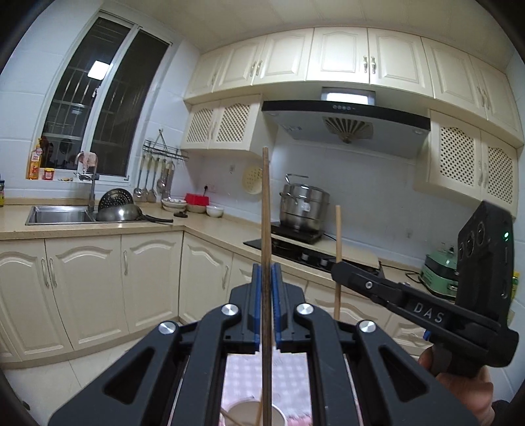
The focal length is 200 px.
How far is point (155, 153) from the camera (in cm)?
141.4
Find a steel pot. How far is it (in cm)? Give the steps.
Pixel: (303, 203)
Edges: (281, 198), (327, 208)
Span in the image = √((327 − 281)² + (208 − 198)²) = 47 px
Physical span ≈ 27.1 cm
Distance from the camera = focal length × physical span ÷ span in the image = 200 × 27.1 ÷ 47 = 115.3 cm
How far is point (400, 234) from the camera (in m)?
1.102
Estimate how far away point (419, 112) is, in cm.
78.3
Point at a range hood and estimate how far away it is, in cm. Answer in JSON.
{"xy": [387, 130], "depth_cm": 83.0}
